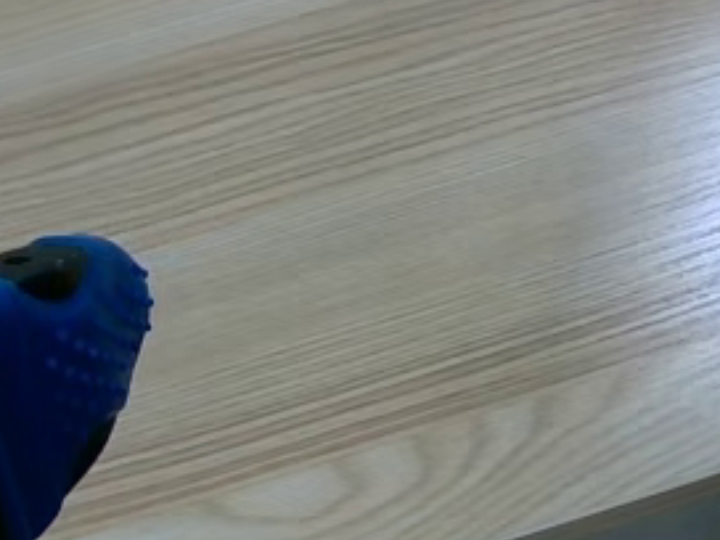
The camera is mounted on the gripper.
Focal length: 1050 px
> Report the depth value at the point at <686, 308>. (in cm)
28.0cm
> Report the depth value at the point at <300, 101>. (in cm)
35.2cm
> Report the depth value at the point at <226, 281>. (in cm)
32.3cm
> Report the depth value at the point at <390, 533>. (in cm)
27.0cm
